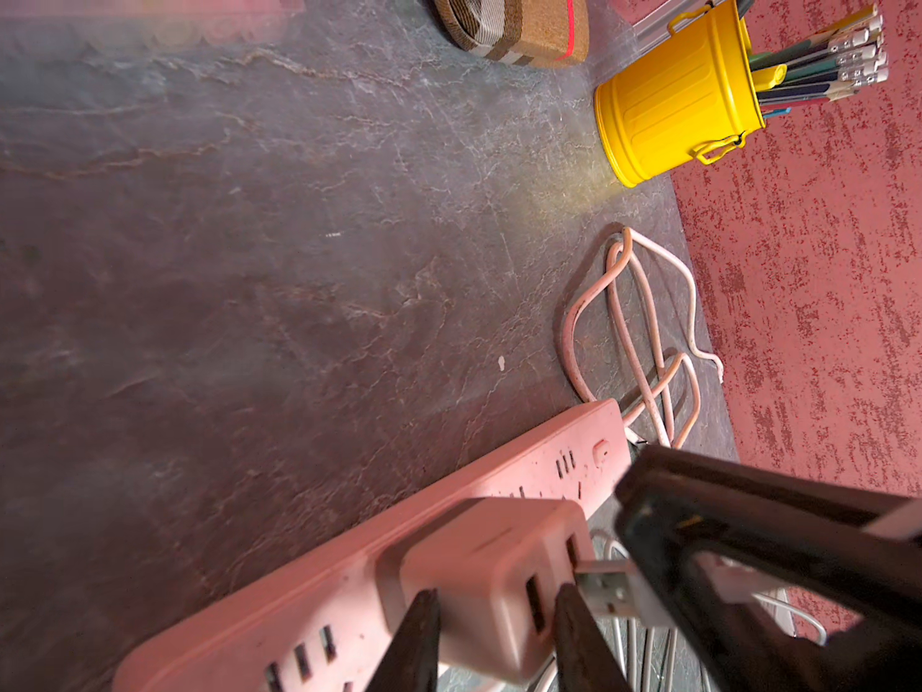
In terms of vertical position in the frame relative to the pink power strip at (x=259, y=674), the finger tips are further up.
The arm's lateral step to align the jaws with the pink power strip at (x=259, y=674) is 5.1 cm to the left.
